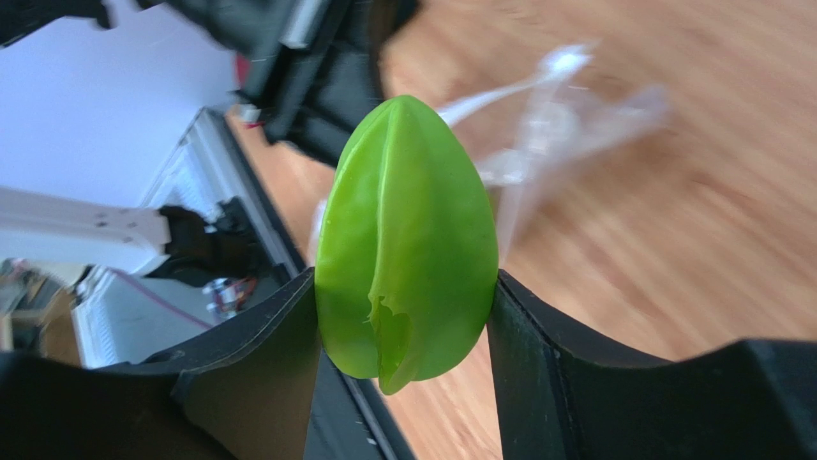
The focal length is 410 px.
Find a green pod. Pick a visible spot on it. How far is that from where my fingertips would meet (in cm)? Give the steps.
Where the fingertips would meet: at (401, 276), depth ≈ 14.9 cm
Green pod: at (406, 259), depth ≈ 11.1 cm
Forward = object depth − fingertip depth = 11.1 − 14.9 = -3.8 cm
Right of the fingertips ≈ 0.2 cm
Down from the fingertips ≈ -0.9 cm
Distance = √(forward² + right² + down²) = √((-3.8)² + 0.2² + (-0.9)²) = 3.9 cm
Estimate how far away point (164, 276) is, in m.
0.48
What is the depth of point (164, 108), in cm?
69.5
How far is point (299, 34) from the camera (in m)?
0.20
